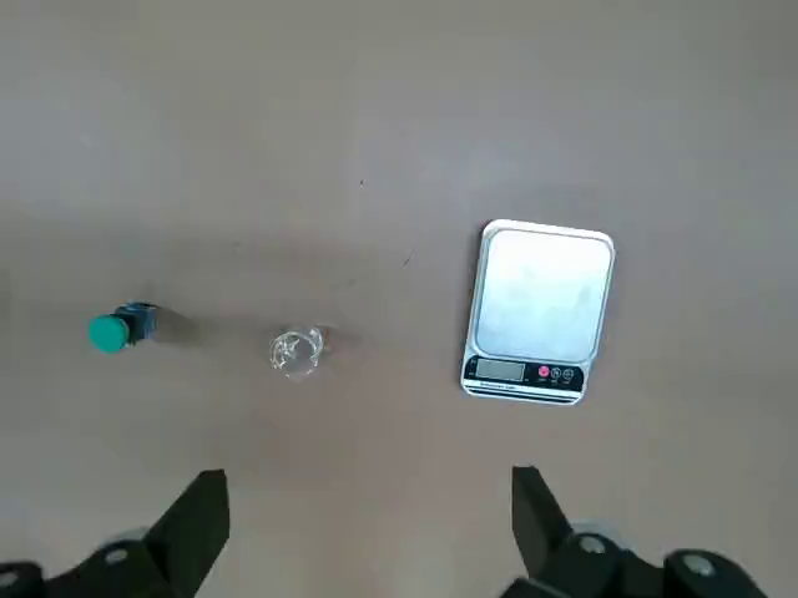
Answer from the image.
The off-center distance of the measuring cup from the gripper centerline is 11.4 cm left.
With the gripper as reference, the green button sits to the left.
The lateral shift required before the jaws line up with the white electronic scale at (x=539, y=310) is 15.9 cm right.
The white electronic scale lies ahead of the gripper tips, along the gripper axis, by 37.7 cm.
